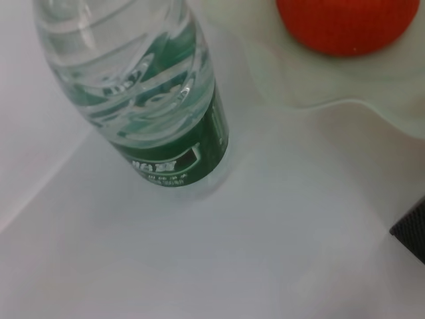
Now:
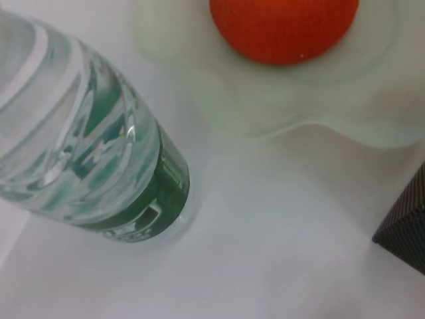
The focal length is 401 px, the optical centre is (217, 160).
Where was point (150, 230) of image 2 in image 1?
[185, 175]
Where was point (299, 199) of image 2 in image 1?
[326, 181]
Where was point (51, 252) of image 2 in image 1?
[88, 186]
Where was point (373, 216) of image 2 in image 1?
[394, 210]
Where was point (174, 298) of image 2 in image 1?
[192, 248]
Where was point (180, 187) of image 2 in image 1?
[220, 143]
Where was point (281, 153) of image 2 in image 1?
[317, 137]
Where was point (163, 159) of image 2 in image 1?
[213, 107]
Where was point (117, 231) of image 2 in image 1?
[158, 166]
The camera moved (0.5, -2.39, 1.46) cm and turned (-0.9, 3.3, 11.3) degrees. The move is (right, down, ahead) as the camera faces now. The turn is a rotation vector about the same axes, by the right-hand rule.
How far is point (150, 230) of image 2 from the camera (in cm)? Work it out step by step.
In image 1: (185, 175)
Lens distortion: small
Corrected for the turn = (185, 175) rotated by (0.9, -3.3, -11.3) degrees = (165, 177)
Disparity in y = 177 - 230 = -53 px
Pixels from centre = 177 - 160 = 17 px
Depth = (focal length · move down - pixels from centre · move ahead) / disparity = (401 · (-2.39) - 17 · 1.46) / (-53) = (-958.39 - 24.82) / (-53) = -983.21 / (-53) = 18.6 cm
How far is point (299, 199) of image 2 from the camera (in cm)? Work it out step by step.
In image 1: (326, 181)
Lens distortion: small
Corrected for the turn = (326, 181) rotated by (0.9, -3.3, -11.3) degrees = (303, 155)
Disparity in y = 155 - 199 = -44 px
Pixels from centre = 155 - 160 = -5 px
Depth = (focal length · move down - pixels from centre · move ahead) / disparity = (401 · (-2.39) - (-5) · 1.46) / (-44) = (-958.39 - (-7.3)) / (-44) = -951.09 / (-44) = 21.6 cm
